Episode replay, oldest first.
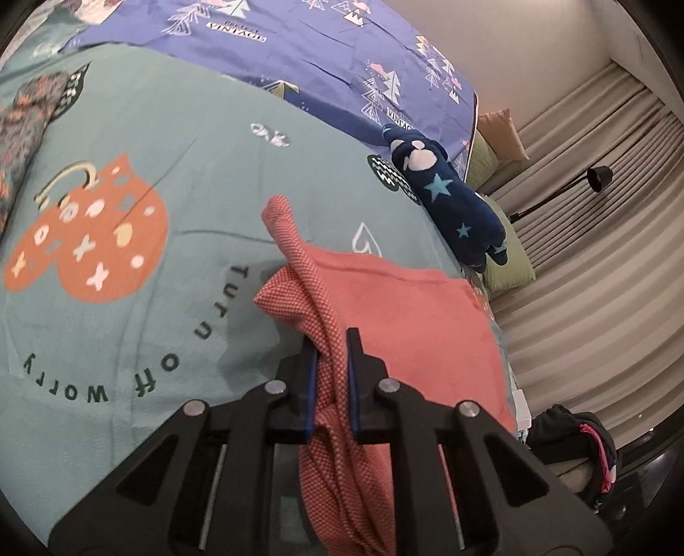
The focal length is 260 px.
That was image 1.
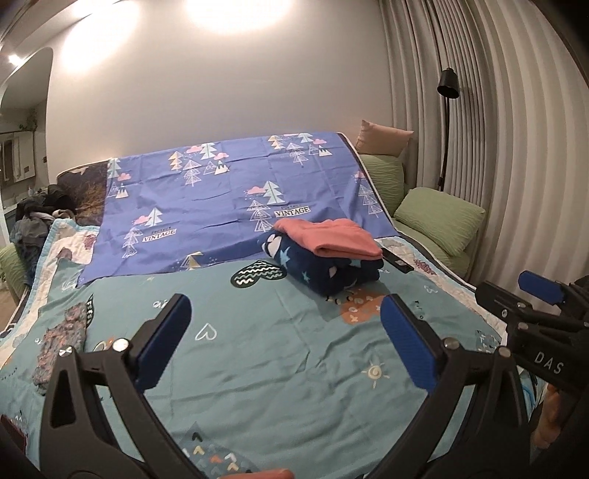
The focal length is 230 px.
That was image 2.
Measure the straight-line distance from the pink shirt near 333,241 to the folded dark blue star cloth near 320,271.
0.066 meters
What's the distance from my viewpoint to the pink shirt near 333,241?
0.453 meters
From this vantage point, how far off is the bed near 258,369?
0.307 meters
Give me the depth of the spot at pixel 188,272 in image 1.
0.135 meters
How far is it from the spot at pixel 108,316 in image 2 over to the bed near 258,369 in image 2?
0.437 meters
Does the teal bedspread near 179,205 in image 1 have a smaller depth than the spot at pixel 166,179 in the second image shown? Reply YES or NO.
YES
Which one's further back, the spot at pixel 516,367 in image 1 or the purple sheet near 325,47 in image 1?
the spot at pixel 516,367 in image 1
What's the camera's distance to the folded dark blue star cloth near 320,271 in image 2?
0.459 meters
